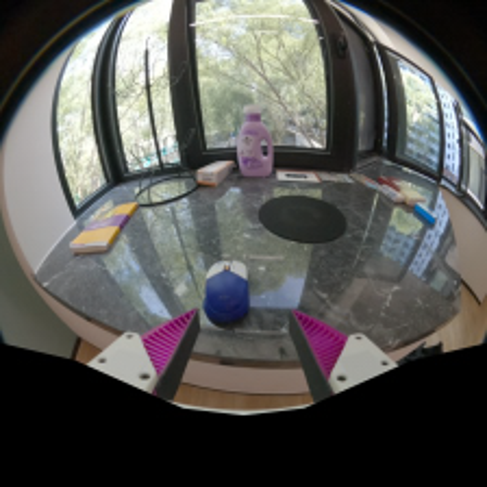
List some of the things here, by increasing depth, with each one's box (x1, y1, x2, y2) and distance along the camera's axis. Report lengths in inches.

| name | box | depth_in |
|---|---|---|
| blue computer mouse | [204, 261, 250, 324] | 9.1 |
| yellow book | [70, 226, 120, 254] | 15.6 |
| black round mat | [259, 196, 346, 244] | 17.2 |
| yellow book | [102, 202, 139, 217] | 20.6 |
| white cardboard box | [196, 161, 235, 187] | 23.7 |
| purple detergent bottle | [237, 104, 274, 176] | 24.8 |
| white card | [276, 170, 320, 183] | 26.4 |

